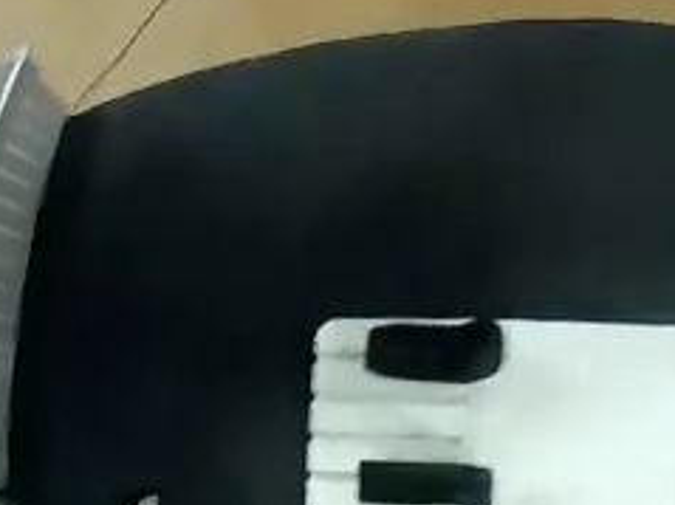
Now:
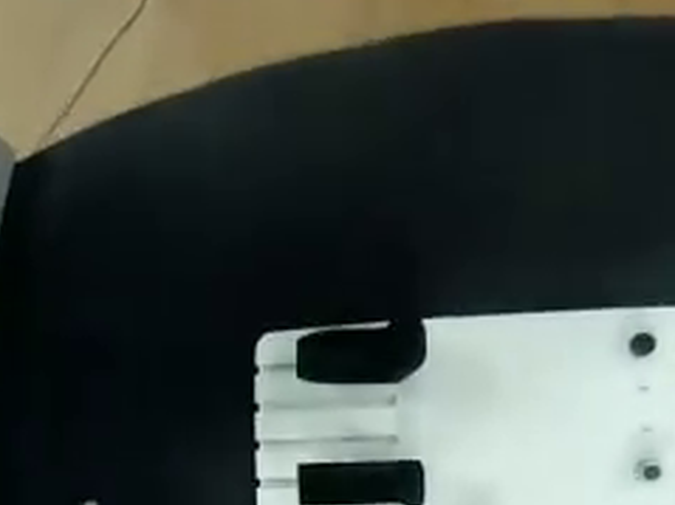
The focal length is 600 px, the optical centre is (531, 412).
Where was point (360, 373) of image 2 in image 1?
[431, 371]
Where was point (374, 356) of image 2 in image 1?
[447, 355]
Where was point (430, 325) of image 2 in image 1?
[506, 328]
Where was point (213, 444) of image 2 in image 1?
[263, 430]
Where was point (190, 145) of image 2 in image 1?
[256, 117]
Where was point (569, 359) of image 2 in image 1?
[643, 374]
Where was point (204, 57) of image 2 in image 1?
[258, 25]
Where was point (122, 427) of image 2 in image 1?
[168, 403]
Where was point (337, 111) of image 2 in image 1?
[414, 96]
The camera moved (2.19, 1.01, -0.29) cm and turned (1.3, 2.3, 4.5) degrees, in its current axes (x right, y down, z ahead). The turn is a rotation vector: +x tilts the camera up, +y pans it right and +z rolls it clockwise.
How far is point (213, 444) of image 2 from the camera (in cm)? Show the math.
Same point in image 1: (263, 430)
Lens distortion: too large to triangulate
Estimated depth ≈ 29.8 cm
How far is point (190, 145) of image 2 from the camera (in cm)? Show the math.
Same point in image 1: (256, 117)
Lens distortion: too large to triangulate
Estimated depth ≈ 31.6 cm
